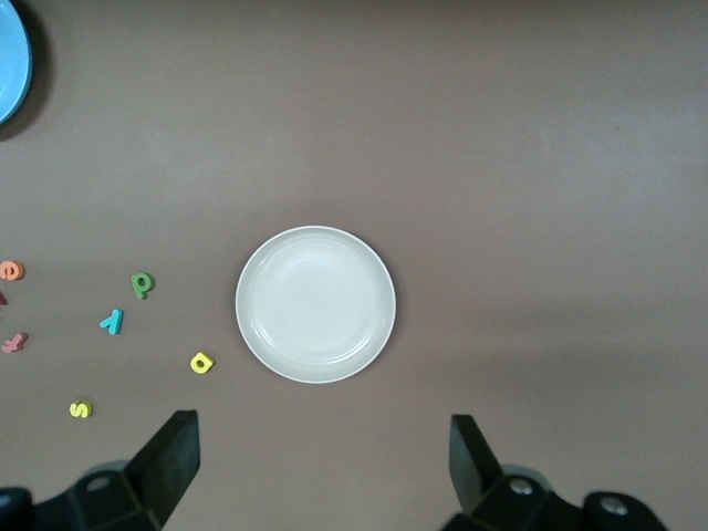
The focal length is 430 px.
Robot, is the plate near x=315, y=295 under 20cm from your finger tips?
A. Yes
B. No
B. No
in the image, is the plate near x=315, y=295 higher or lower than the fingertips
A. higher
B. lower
A. higher
